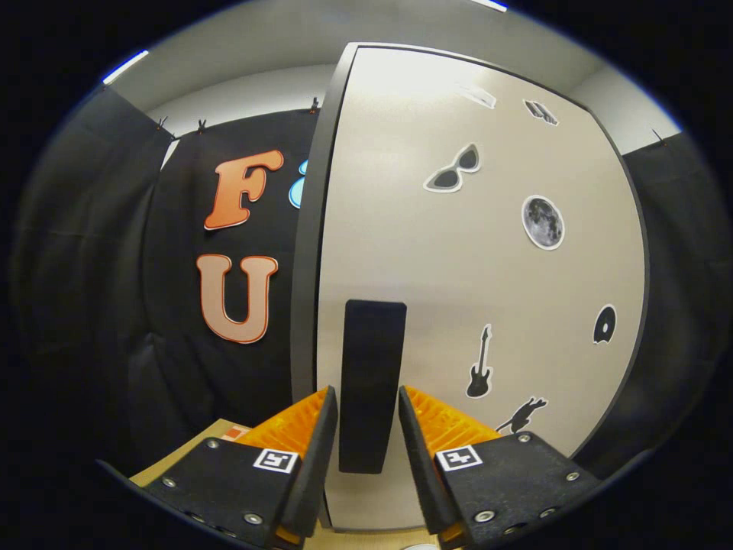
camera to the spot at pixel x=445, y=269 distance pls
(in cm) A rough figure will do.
The camera is 16 centimeters from the spot at pixel x=445, y=269.
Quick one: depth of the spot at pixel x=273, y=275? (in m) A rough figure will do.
The camera is 0.66 meters from the spot at pixel x=273, y=275.
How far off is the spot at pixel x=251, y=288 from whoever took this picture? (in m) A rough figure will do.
Roughly 0.65 meters from the viewpoint.
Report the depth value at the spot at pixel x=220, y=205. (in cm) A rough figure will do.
It's 68 centimeters away.
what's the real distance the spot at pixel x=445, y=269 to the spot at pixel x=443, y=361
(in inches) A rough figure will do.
Somewhere around 3 inches.
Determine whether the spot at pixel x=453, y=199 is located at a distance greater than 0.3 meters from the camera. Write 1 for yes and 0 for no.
0
